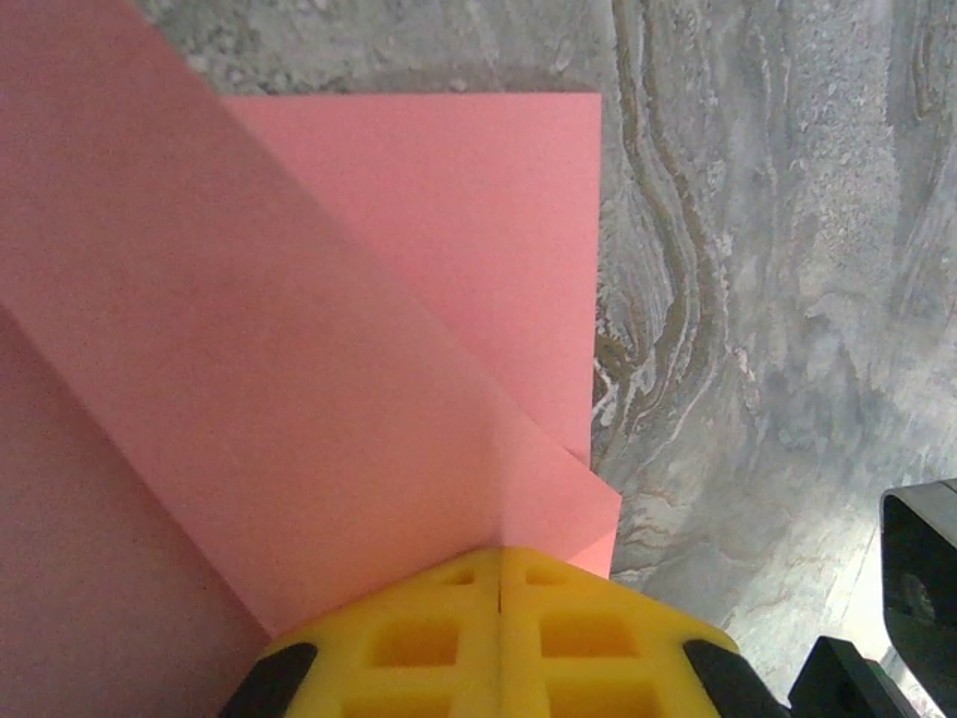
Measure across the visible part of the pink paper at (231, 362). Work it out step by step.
Actual span ≈ 2.9 cm
Edge pixels: (131, 463), (352, 242)
Span in pixels = √((352 - 131)² + (463 - 242)²) = 313 px
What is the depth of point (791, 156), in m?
0.124
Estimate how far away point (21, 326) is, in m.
0.044
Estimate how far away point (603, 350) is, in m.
0.097
